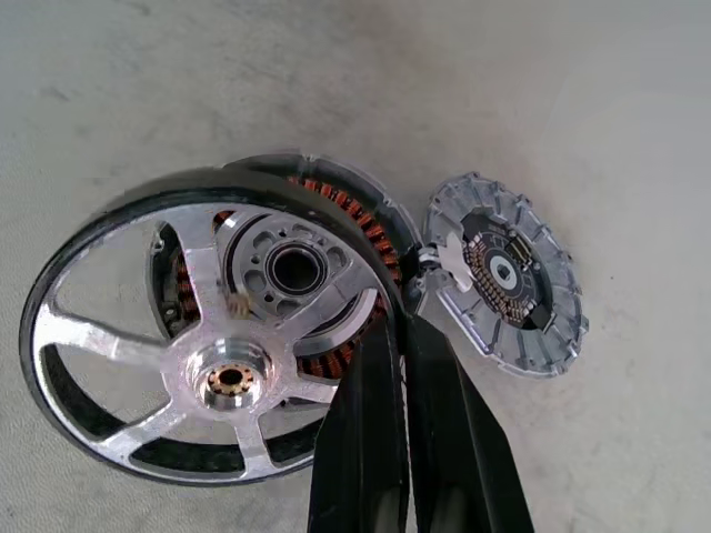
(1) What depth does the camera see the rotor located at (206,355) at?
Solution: Approximately 8.7cm.
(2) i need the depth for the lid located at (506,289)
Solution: Approximately 18.1cm.
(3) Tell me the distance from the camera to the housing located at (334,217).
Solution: Approximately 8.5cm.
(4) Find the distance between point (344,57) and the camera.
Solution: Approximately 23.4cm.
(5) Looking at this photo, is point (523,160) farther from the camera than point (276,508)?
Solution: Yes.
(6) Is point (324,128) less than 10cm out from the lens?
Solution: No.
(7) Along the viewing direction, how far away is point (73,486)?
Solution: Approximately 12.8cm.
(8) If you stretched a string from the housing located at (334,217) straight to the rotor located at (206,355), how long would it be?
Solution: Approximately 3.7cm.
